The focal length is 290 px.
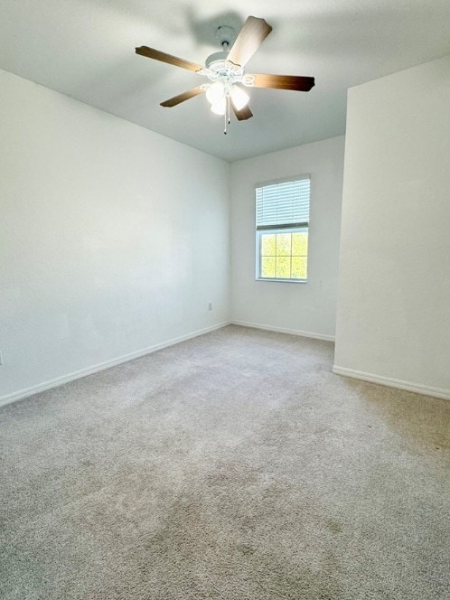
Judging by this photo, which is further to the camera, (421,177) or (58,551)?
(421,177)

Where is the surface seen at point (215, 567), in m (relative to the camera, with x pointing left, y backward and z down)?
(0.04, -1.13, 1.05)

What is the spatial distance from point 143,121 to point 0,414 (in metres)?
3.12

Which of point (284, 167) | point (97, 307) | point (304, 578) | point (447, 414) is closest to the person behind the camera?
point (304, 578)

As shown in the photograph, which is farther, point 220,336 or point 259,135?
point 220,336

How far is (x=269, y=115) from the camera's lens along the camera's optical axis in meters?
3.02

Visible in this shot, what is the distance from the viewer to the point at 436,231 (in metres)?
2.34

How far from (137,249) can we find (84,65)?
169 cm

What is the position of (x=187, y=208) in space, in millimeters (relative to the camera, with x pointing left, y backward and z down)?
(516, -3985, -1262)

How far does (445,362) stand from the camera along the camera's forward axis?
2.39m

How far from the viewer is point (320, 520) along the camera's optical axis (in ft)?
4.38

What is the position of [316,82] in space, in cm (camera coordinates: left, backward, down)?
(-78, -248, -185)

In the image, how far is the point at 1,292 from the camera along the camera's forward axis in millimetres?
2377

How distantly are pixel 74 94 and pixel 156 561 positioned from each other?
3462mm

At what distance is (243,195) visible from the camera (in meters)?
4.60

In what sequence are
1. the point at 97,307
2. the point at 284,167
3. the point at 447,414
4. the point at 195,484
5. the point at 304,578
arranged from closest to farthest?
1. the point at 304,578
2. the point at 195,484
3. the point at 447,414
4. the point at 97,307
5. the point at 284,167

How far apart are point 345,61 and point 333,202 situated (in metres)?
1.77

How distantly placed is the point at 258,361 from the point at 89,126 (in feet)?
9.81

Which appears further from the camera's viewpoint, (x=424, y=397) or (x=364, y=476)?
(x=424, y=397)

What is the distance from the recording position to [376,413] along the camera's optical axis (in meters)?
2.23

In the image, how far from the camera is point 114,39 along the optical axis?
195cm

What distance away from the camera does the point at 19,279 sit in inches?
97.3

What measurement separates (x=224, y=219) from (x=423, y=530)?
13.7 feet
